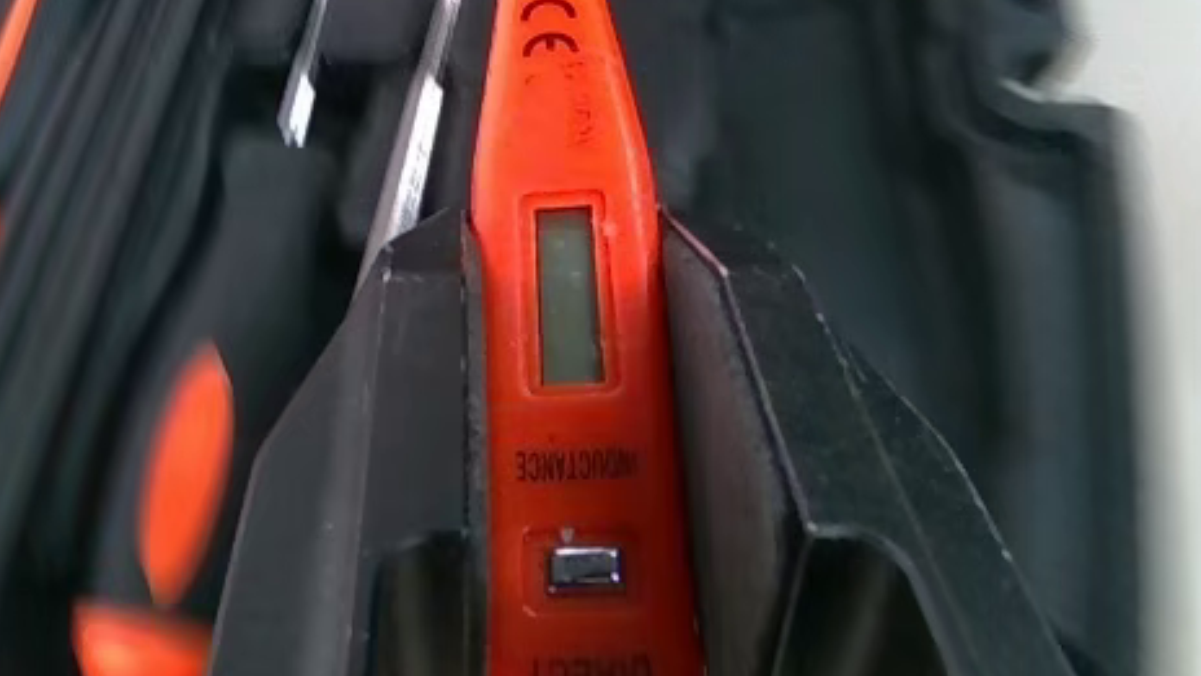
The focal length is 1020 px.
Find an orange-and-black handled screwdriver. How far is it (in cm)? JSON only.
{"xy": [594, 635], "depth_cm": 7.5}
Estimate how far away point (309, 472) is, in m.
0.063
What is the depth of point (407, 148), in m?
0.160
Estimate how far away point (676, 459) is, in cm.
7.9
